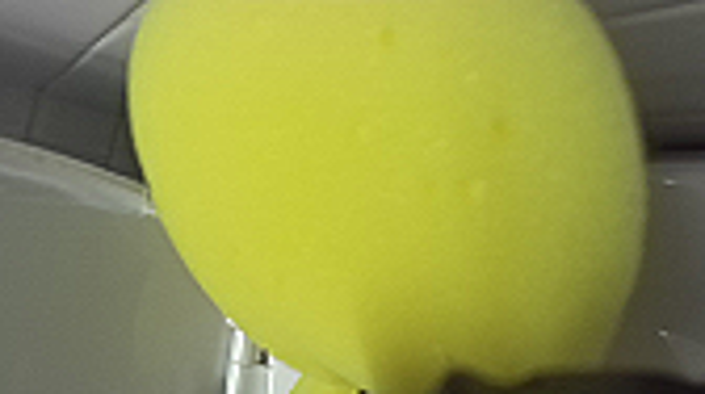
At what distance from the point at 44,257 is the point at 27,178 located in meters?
0.048

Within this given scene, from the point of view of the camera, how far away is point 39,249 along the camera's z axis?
210mm

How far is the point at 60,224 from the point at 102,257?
3.0 centimetres

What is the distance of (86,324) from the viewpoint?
22.2 cm

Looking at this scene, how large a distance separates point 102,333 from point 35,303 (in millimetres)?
40

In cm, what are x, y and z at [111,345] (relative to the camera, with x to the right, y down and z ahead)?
(-14.5, 9.1, 22.8)

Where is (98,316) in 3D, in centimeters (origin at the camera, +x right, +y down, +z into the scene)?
(-15.1, 7.2, 22.6)

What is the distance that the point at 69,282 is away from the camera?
218 millimetres

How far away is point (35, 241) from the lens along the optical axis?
0.209m

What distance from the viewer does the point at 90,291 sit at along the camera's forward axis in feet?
0.734

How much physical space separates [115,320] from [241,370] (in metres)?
0.087

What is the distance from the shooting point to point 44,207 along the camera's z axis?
0.686ft

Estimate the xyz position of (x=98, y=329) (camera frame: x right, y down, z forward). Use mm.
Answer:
(-151, 80, 226)

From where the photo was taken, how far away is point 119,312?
232 millimetres

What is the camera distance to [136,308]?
0.236m

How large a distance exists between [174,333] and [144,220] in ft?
0.258

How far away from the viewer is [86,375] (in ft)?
0.725

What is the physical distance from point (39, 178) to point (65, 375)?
11.7 cm
